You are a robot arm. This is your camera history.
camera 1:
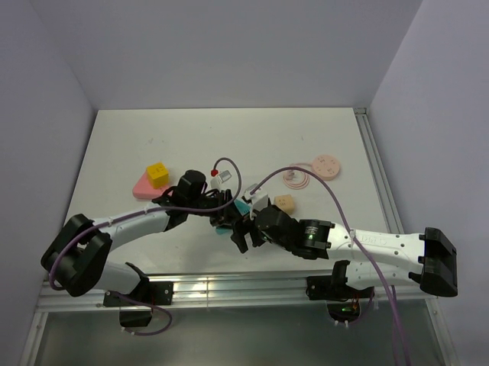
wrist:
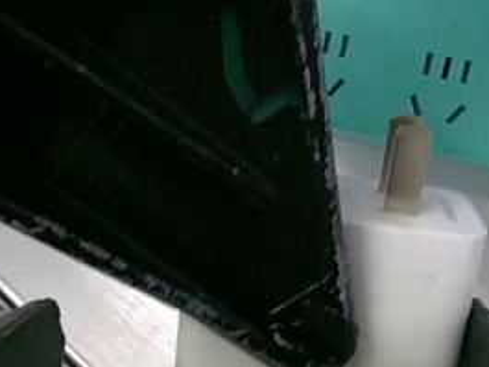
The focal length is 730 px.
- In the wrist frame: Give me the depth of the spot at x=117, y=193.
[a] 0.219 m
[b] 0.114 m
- [b]
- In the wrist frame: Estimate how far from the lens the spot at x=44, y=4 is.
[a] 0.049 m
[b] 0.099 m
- [b]
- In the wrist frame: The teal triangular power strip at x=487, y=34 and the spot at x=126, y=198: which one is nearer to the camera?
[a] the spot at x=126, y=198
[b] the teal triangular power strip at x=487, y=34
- [a]
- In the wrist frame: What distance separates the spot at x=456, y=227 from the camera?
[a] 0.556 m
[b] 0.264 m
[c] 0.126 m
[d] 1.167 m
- [c]
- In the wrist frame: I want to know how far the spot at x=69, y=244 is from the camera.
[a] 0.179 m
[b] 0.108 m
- [b]
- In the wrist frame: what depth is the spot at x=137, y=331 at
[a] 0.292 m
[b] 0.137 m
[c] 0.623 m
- [a]
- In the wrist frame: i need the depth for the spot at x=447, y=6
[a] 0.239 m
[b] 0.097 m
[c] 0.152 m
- [a]
